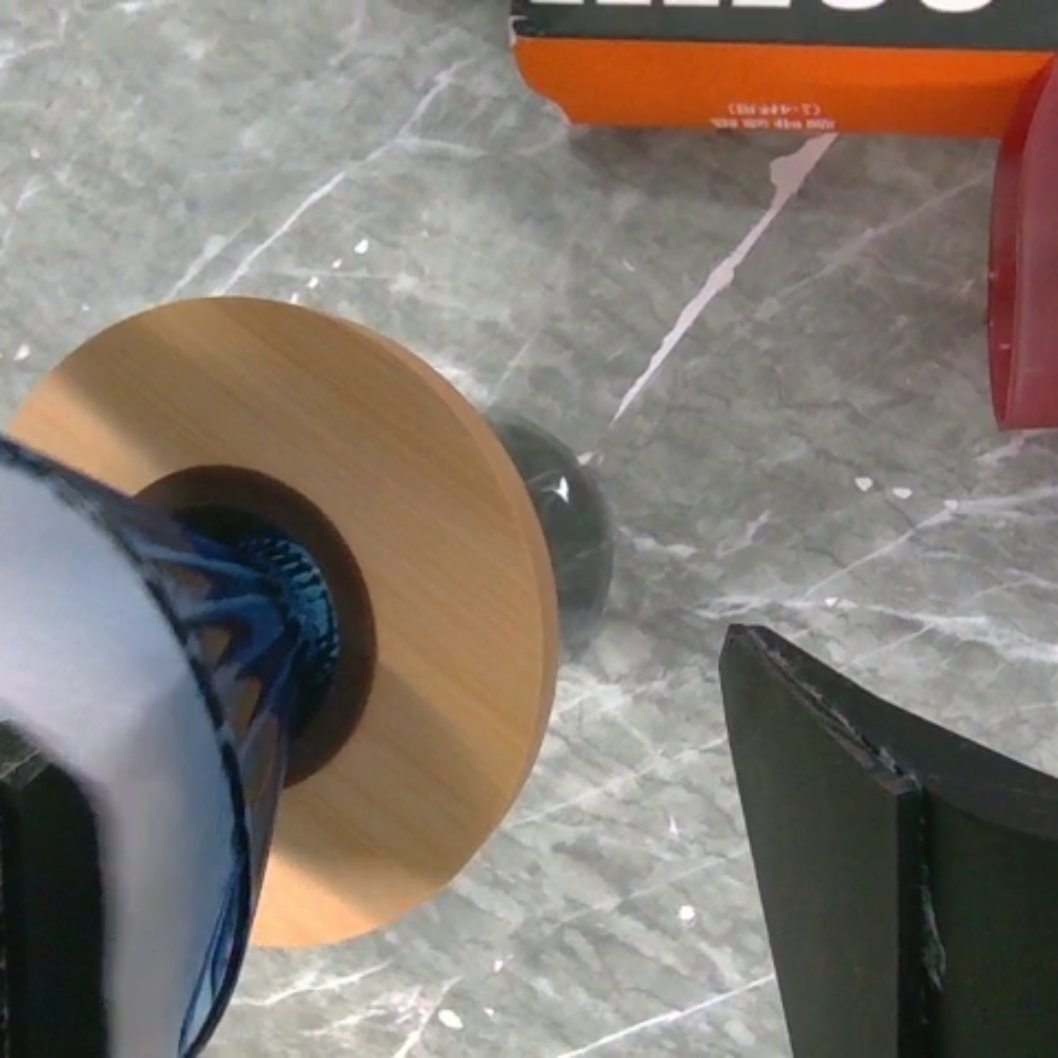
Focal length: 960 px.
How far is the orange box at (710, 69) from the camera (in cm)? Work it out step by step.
True size ≈ 12.3 cm
Edge pixels: (521, 69), (1041, 69)
Size in pixels = 1041 - 521 = 520 px
Distance from the camera = focal length × true size / size in pixels = 960 × 12.3 / 520 = 22.7 cm
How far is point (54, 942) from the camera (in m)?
0.088
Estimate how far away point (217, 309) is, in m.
0.170
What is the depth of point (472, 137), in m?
0.298
